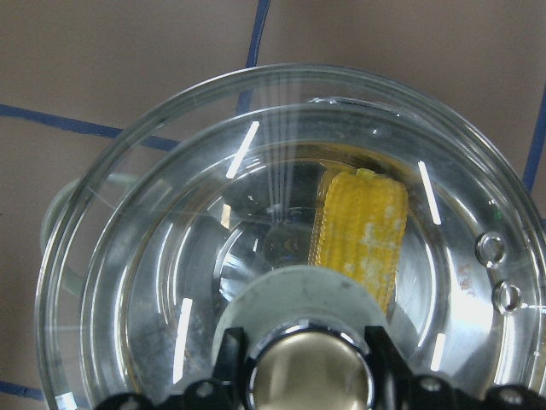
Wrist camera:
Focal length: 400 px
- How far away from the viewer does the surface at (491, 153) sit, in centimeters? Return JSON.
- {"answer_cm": 19.6}
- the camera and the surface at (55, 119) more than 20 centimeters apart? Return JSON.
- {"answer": true}
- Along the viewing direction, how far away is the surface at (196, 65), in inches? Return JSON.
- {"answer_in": 12.6}
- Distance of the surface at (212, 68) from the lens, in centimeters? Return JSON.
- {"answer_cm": 32.1}
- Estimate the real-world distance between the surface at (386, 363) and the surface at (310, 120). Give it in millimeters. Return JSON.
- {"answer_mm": 125}
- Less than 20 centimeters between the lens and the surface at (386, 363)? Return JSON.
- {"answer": true}
